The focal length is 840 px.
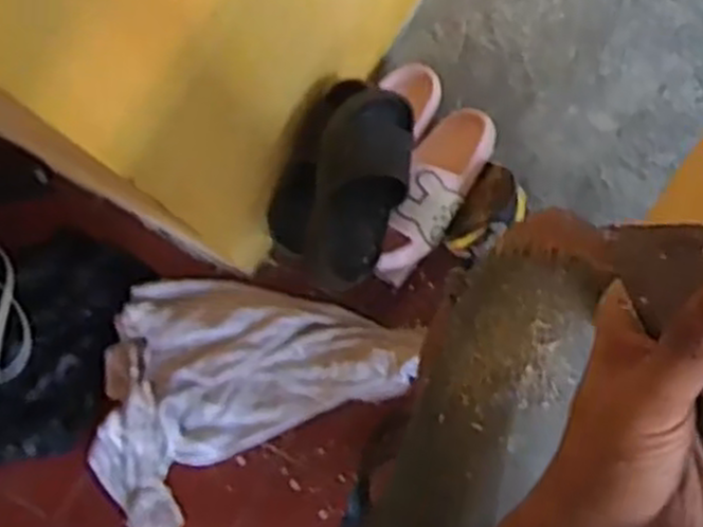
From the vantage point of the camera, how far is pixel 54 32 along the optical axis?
63.3cm

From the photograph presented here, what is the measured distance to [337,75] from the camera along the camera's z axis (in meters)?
1.082

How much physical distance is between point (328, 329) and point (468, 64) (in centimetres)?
43.3

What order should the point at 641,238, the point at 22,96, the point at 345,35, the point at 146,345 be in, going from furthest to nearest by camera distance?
the point at 146,345
the point at 345,35
the point at 22,96
the point at 641,238

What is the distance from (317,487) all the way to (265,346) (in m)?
0.188

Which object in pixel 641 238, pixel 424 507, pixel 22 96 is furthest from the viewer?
pixel 22 96

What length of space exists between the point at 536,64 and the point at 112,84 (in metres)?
0.675

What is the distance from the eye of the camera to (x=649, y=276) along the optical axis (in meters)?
0.288

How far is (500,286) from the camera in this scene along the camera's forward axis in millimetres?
568

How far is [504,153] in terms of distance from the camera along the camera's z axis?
114.2 cm

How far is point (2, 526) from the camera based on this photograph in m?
1.175

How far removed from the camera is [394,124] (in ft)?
3.250

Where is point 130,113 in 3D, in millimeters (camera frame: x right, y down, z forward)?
(-186, -130, 744)

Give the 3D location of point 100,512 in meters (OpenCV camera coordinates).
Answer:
(-0.308, 0.307, 1.158)

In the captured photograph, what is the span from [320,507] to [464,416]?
0.614 meters

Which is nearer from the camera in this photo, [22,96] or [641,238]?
[641,238]

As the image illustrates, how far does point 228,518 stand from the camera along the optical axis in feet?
3.702

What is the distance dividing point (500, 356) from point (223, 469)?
0.668m

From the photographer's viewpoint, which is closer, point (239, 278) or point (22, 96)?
point (22, 96)

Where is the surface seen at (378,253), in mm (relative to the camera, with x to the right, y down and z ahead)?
(34, -13, 1015)

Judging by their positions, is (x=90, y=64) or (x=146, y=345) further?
(x=146, y=345)

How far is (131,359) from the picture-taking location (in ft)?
3.725

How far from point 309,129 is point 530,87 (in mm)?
335
